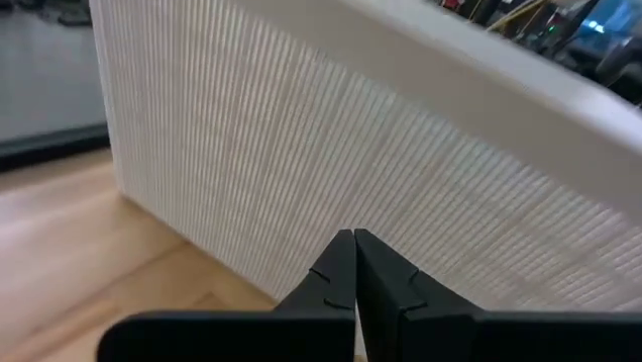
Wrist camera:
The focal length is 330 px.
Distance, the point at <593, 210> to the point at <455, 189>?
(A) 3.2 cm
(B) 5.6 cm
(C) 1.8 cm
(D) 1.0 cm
B

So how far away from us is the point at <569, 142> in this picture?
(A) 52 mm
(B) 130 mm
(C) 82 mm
B

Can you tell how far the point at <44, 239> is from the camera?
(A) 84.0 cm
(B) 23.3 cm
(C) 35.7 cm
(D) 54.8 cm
B

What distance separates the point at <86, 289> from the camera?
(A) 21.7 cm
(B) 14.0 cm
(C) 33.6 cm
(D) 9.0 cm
A

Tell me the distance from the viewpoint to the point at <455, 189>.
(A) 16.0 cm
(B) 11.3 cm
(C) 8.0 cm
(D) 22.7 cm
A

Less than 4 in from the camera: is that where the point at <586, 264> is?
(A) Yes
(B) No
B

